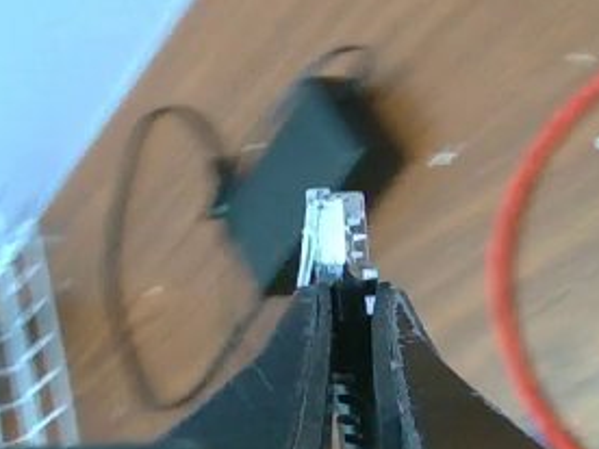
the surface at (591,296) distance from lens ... 33.3 cm
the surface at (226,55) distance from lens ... 53.4 cm
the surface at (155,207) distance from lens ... 60.1 cm
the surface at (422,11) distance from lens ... 40.4 cm
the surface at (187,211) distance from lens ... 56.7 cm
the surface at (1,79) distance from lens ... 61.8 cm
